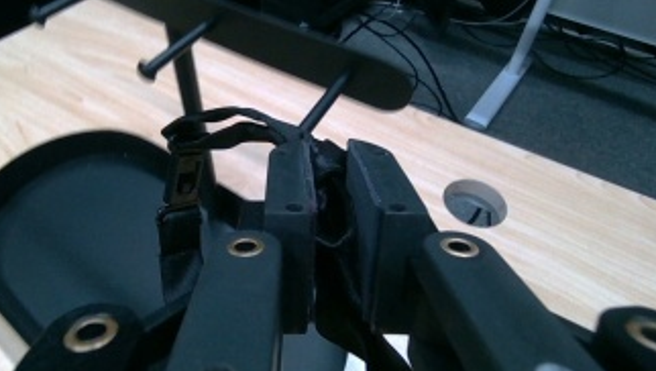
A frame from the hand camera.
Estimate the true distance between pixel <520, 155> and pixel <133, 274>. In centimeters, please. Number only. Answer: 33.7
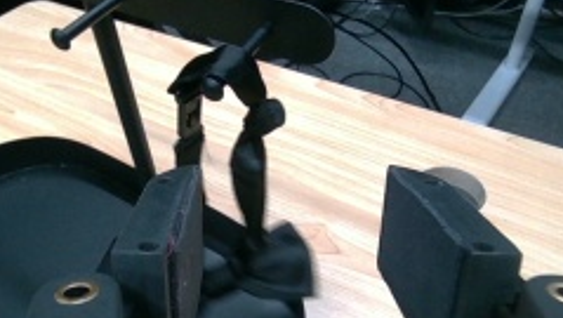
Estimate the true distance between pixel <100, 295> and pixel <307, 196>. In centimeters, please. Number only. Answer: 31.0
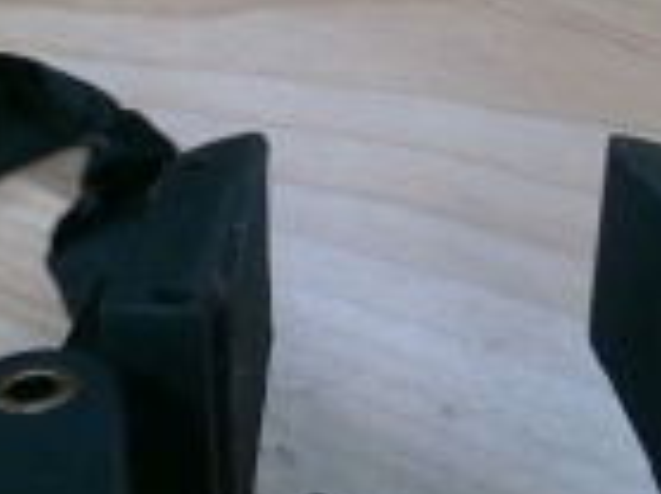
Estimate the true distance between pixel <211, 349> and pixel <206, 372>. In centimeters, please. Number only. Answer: 0.2
